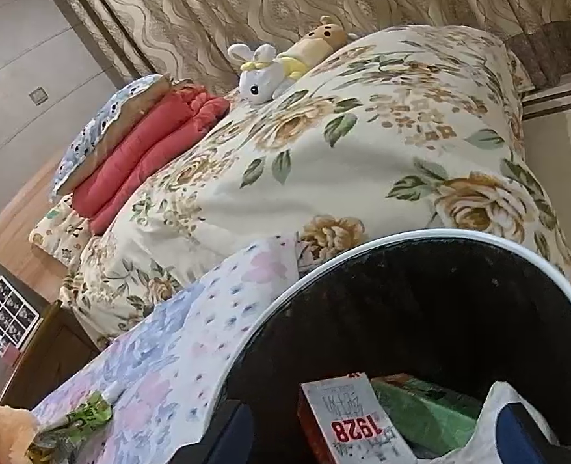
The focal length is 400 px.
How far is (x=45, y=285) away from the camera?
1411mm

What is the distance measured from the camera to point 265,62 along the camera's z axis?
1018mm

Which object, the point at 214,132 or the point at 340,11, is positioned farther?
the point at 340,11

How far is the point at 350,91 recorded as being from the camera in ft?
2.206

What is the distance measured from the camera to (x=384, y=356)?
257mm

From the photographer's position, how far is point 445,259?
0.686 ft

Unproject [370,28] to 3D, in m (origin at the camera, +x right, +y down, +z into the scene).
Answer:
(0.296, -0.840, 1.460)

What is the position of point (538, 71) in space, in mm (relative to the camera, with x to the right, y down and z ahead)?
(959, -702, 1292)

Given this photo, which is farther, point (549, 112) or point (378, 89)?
point (549, 112)

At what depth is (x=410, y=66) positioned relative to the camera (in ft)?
2.400

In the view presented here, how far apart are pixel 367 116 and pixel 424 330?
43.2cm

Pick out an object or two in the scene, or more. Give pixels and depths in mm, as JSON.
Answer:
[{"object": "bed", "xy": [363, 166], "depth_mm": 607}]

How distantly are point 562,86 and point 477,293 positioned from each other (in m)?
1.564

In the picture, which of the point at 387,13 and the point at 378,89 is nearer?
the point at 378,89

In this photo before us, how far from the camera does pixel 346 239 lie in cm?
64.2

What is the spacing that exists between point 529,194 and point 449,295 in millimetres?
402

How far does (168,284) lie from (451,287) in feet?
2.916

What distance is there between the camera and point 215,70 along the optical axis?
188.2 cm
